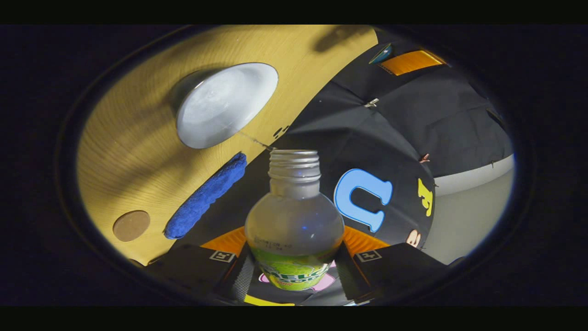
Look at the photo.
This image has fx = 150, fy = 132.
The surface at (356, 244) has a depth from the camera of 82 mm.
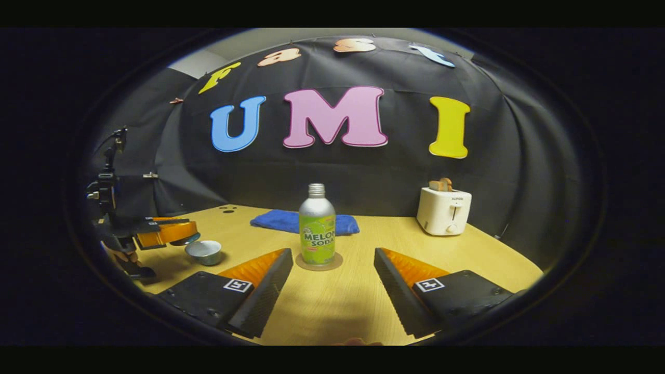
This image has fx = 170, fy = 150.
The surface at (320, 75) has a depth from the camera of 511 mm.
